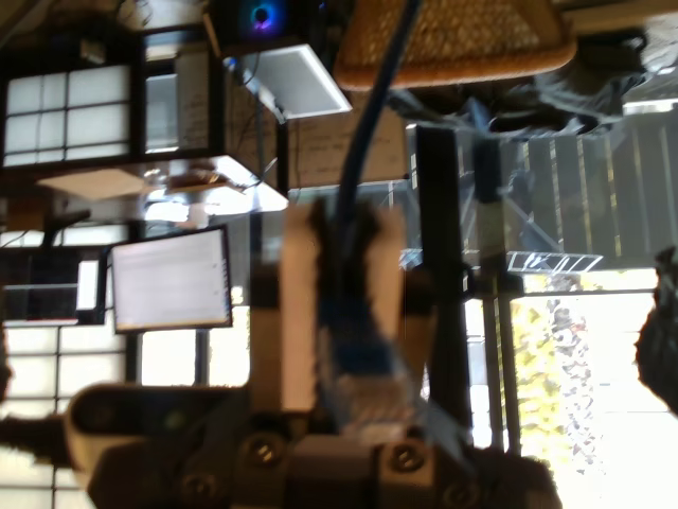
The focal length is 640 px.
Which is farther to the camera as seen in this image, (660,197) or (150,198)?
(660,197)

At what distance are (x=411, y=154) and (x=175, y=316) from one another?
1.091 metres

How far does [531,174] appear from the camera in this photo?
3103 millimetres

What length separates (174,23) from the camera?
2.438 meters

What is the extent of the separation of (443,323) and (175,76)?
1.450 meters

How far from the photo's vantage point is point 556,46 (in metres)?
1.314

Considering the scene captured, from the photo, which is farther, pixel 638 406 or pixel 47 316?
pixel 638 406

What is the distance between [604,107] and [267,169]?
1.088 meters

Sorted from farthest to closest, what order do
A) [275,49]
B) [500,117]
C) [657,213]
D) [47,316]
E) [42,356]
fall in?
[657,213] → [42,356] → [47,316] → [500,117] → [275,49]

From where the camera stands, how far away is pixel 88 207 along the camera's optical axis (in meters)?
2.146

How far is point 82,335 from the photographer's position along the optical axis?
101.05 inches

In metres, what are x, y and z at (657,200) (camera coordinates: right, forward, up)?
(1.519, 3.082, 0.274)

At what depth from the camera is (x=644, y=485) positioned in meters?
3.228

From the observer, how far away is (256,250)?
2.629 metres

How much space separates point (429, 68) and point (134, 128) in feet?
5.126

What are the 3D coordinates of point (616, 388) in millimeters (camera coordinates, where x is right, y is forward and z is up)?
(1386, 3225, -643)

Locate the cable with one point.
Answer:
[354, 168]

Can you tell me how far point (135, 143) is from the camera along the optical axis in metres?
2.480
